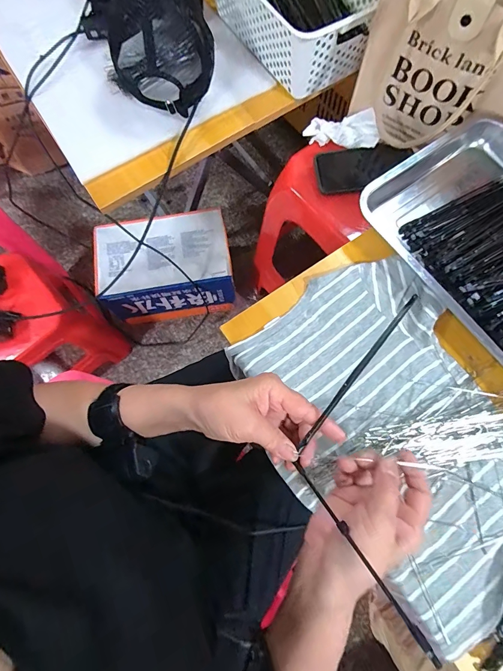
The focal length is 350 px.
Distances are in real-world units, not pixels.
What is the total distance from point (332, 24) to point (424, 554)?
2.248ft

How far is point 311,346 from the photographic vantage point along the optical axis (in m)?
0.430

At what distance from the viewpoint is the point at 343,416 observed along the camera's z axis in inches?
15.89

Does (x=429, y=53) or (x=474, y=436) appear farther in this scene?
(x=429, y=53)

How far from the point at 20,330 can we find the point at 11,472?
543mm

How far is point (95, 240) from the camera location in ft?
2.855

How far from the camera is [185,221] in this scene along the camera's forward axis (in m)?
0.888

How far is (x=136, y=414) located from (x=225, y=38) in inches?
28.20

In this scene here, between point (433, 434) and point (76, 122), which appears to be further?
point (76, 122)

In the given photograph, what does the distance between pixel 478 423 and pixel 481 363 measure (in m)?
0.073

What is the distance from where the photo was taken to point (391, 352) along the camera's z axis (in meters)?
0.425

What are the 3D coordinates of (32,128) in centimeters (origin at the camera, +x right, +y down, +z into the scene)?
(-62.6, -59.2, 99.0)

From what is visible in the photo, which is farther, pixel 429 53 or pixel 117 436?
pixel 429 53

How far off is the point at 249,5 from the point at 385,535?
0.731 m

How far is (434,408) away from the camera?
0.401 meters

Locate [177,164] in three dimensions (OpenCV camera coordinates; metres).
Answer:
(-0.121, -0.280, 0.569)

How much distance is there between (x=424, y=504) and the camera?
0.302 m

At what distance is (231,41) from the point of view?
2.177 feet

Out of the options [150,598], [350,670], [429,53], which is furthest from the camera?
[350,670]

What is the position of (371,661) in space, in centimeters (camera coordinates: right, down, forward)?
(26.3, 71.5, 76.0)

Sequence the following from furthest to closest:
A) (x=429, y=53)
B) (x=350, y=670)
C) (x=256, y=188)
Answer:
(x=256, y=188) → (x=350, y=670) → (x=429, y=53)

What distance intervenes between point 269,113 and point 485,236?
0.407 meters

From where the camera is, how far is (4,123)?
3.211ft
